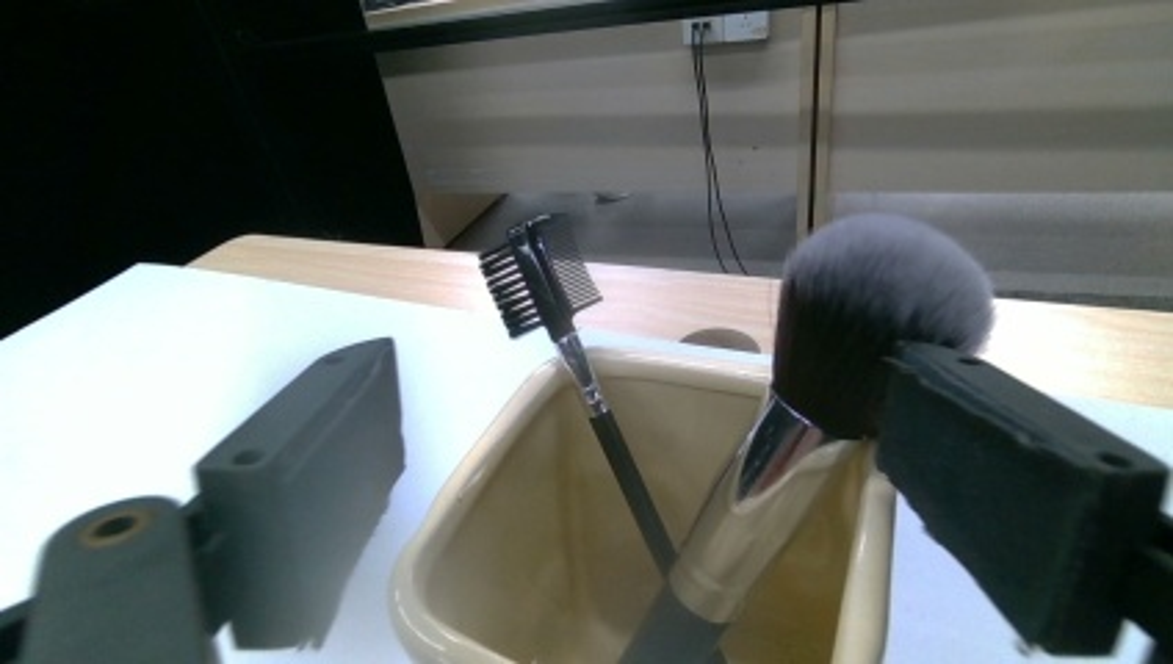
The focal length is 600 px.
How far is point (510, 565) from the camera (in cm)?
14.1
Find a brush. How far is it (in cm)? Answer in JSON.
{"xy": [886, 286], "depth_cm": 9.8}
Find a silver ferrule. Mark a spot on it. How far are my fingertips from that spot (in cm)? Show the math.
Where the fingertips would meet: pixel (632, 365), depth: about 11.2 cm
Silver ferrule: pixel (767, 488), depth: about 11.8 cm
Ahead = object depth - fingertip depth = 11.8 - 11.2 = 0.6 cm
Right of the fingertips: about 2.7 cm
Down from the fingertips: about 2.5 cm
Straight-line distance = sqrt(ahead^2 + right^2 + down^2) = sqrt(0.6^2 + 2.7^2 + 2.5^2) = 3.7 cm
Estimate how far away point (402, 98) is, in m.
1.645
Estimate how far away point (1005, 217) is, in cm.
155.9
